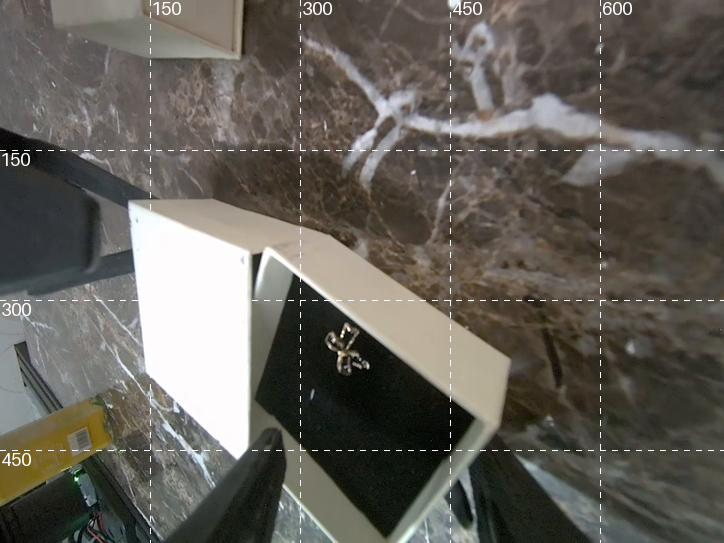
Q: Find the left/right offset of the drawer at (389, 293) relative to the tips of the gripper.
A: Right 0.004 m
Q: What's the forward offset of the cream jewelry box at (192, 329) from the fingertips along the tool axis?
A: About 0.032 m
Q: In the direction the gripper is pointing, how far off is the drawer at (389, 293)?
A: About 0.024 m
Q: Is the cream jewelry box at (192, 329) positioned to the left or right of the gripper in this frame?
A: Left
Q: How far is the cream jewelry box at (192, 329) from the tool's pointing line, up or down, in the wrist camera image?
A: Up 0.016 m
